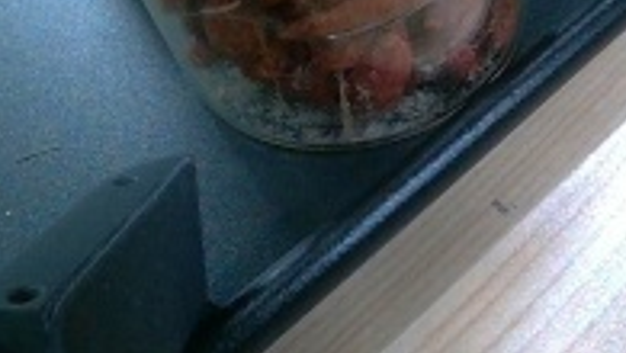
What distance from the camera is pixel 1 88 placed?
0.485 ft

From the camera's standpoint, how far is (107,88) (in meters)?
0.142

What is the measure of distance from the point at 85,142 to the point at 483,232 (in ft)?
0.246

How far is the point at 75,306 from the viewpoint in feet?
0.223

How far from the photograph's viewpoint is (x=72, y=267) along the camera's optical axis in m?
0.070

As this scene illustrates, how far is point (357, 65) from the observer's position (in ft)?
0.324

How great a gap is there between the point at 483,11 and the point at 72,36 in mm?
90

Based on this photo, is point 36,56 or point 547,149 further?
point 36,56

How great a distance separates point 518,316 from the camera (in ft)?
0.361

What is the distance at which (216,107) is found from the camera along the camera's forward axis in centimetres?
12.7

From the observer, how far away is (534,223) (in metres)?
0.118

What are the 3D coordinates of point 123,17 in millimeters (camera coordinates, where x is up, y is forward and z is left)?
(33, 151, 39)

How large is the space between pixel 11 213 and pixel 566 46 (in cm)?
10.2

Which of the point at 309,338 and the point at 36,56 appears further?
the point at 36,56

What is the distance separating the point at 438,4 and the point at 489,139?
0.092 ft

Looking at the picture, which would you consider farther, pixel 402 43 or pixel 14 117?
pixel 14 117

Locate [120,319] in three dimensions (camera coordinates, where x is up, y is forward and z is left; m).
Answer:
(-0.015, 0.076, 0.019)

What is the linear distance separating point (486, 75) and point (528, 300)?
3.8cm

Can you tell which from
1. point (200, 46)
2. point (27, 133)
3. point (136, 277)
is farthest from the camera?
point (27, 133)

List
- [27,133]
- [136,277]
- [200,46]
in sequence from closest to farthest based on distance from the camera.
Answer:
[136,277]
[200,46]
[27,133]

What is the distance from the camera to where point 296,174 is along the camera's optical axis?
123mm

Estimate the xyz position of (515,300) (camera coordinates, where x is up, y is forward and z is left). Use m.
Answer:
(-0.020, 0.112, -0.033)

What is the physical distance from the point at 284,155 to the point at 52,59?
0.185 ft
